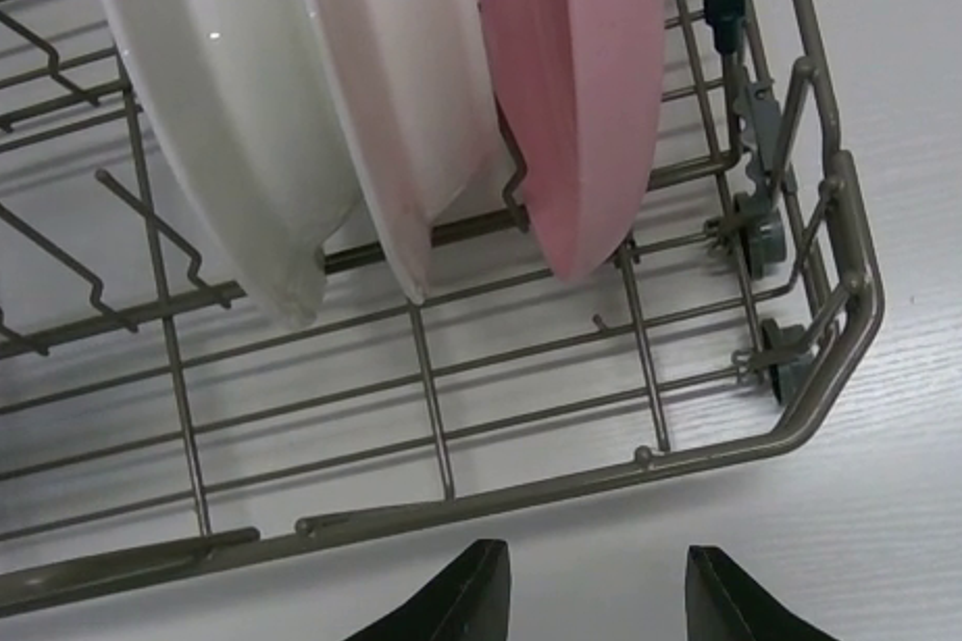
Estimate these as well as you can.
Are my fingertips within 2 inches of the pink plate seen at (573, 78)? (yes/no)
no
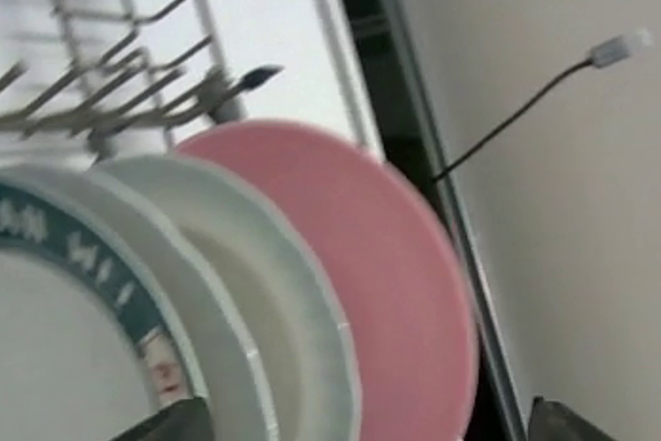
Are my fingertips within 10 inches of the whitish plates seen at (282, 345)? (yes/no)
yes
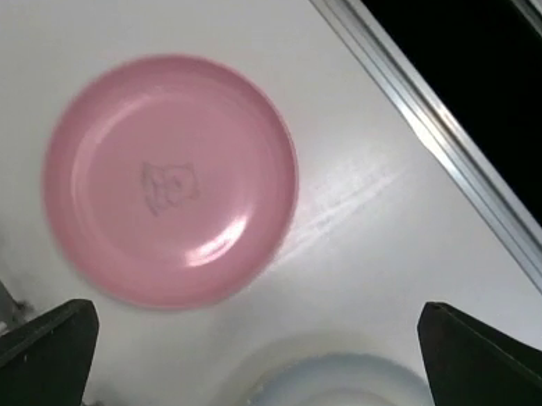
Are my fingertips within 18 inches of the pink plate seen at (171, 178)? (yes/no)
yes
